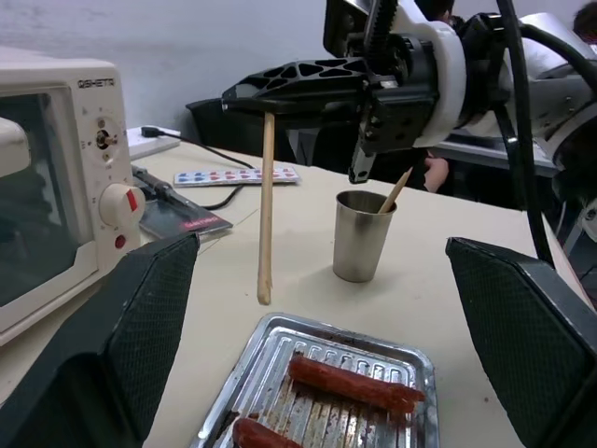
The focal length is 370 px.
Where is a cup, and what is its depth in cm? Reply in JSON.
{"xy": [361, 229], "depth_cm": 38.8}
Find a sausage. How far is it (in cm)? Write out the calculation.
Location: (393, 397)
Edge pixels: (290, 362), (414, 406)
Size in the image = sqrt((414 - 290)^2 + (406 - 362)^2) = 132 px
Actual size ≈ 9.0 cm
Distance = focal length * actual size / size in the image = 370 * 9.0 / 132 = 25.2 cm
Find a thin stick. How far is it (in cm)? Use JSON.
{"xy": [386, 207], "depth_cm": 38.0}
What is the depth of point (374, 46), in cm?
19.6
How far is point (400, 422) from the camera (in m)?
0.245
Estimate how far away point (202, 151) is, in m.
0.791
